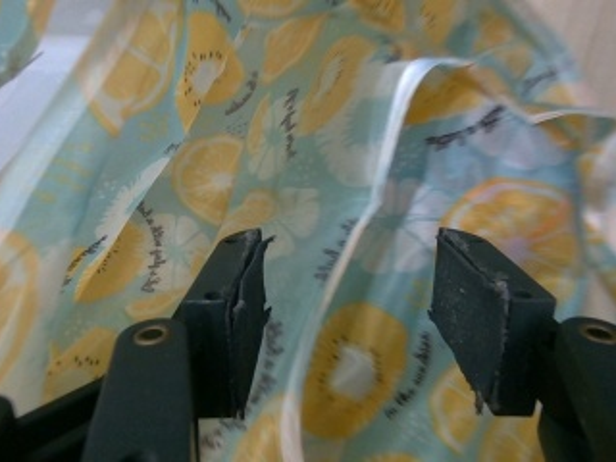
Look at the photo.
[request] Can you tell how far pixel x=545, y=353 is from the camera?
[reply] 6.8 centimeters.
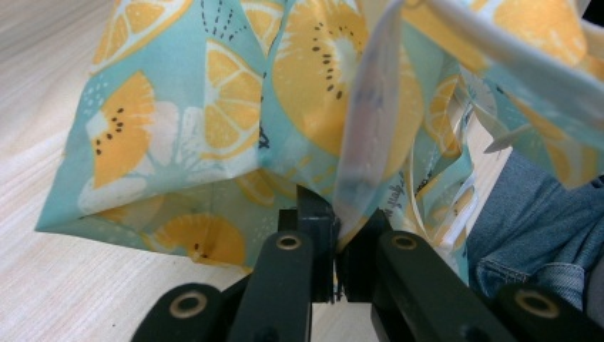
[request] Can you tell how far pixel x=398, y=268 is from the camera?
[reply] 6.3 centimeters.
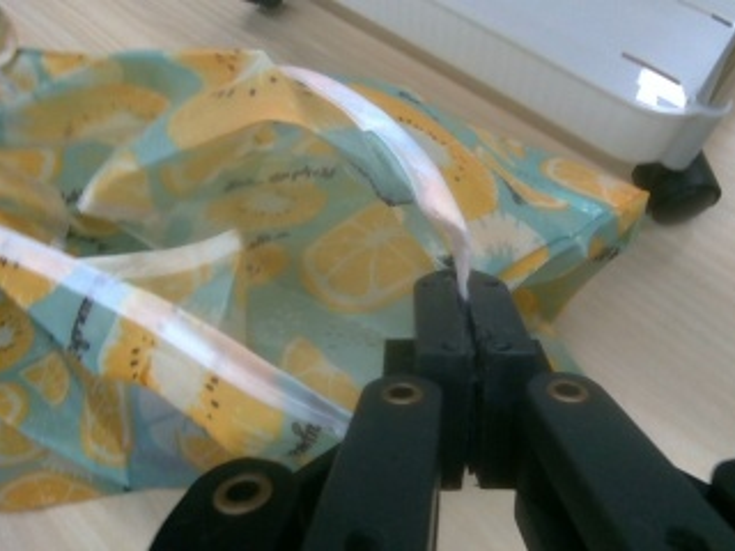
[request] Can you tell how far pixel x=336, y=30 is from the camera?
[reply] 36.6 centimeters.
